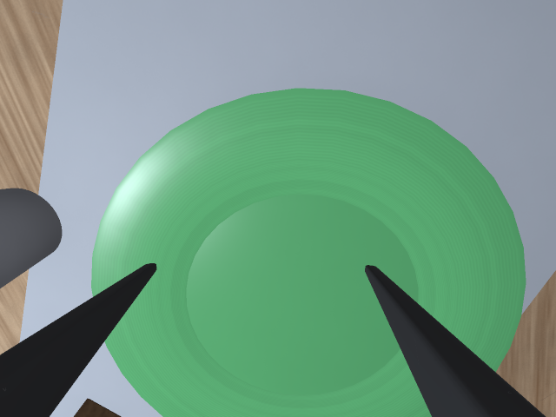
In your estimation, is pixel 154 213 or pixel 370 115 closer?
pixel 370 115

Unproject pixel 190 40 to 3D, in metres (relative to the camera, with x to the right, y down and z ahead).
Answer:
(-0.045, -0.086, 0.140)

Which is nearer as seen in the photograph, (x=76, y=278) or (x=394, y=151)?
(x=394, y=151)

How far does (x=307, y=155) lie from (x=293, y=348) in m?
0.131

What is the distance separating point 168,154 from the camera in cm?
14.3

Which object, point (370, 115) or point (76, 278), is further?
point (76, 278)

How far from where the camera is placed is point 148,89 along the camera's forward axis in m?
0.147

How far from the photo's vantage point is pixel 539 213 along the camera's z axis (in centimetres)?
15.7

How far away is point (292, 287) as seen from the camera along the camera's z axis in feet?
0.567

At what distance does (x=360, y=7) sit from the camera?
0.435 ft

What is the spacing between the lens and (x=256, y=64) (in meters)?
0.142

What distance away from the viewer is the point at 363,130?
136mm

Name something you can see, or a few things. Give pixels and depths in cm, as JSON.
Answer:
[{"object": "plate", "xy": [295, 252], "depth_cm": 16.6}]

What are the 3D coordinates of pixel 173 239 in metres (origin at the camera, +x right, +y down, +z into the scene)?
(-0.062, 0.018, 0.162)

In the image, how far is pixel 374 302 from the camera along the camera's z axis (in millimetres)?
174

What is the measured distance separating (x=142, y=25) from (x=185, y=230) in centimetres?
11.0

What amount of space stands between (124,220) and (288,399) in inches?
6.61

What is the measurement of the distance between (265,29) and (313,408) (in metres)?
0.244
